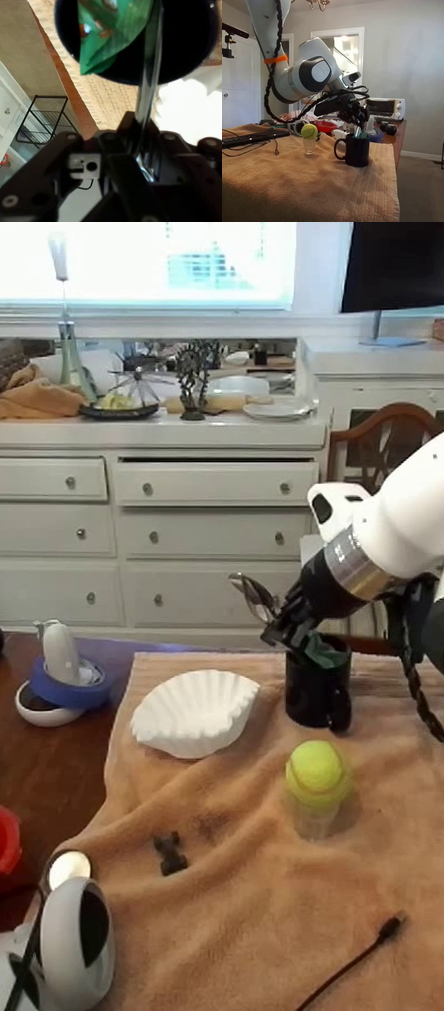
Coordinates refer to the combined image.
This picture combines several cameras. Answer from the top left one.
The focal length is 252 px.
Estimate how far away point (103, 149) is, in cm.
11.7
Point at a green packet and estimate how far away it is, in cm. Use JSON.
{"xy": [117, 19], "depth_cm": 12.9}
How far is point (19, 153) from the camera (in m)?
2.038
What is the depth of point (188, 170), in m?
0.094
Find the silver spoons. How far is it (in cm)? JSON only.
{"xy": [150, 68], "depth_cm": 14.2}
